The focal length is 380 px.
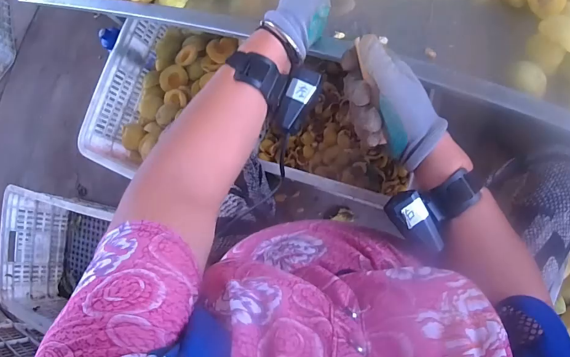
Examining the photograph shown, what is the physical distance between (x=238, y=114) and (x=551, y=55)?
39.4cm

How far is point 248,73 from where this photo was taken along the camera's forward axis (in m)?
0.362

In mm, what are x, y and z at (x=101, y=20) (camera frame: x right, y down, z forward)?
(-706, -578, 1215)

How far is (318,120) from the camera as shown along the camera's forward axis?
29.88 inches

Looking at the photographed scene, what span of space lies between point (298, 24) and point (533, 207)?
32.2 centimetres

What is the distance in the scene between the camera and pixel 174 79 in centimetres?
85.7

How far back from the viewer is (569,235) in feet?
1.046

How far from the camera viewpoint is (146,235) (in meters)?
0.261

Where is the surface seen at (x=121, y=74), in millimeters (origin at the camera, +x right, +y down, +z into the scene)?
(-395, -240, 818)

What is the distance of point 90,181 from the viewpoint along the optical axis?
3.595 ft

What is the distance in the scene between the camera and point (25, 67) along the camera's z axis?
4.213ft

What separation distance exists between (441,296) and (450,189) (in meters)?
0.112

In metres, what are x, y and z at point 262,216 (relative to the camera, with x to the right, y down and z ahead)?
(-0.033, 0.054, 0.538)

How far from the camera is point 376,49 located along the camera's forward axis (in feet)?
1.117

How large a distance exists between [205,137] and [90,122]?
1.959 ft

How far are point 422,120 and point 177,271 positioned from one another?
0.806ft

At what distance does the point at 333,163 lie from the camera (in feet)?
2.323
